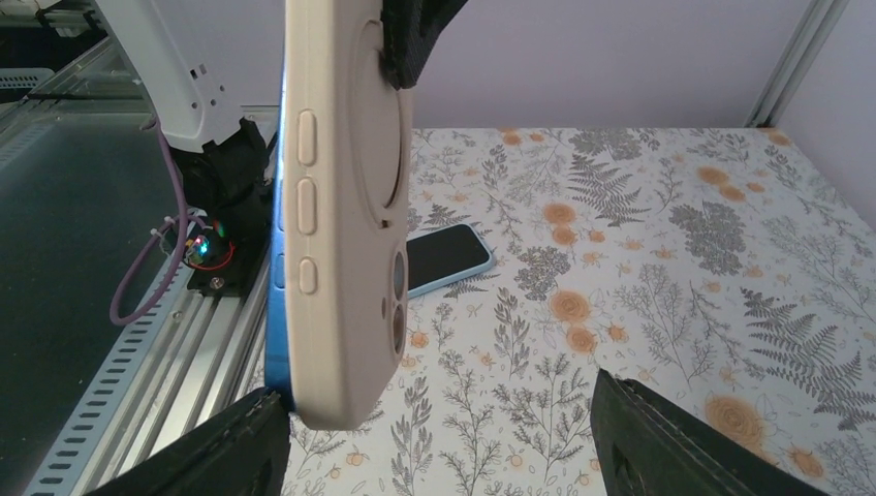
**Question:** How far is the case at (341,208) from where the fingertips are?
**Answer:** 4.8 centimetres

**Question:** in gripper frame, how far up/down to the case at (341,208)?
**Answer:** 4.1 centimetres up

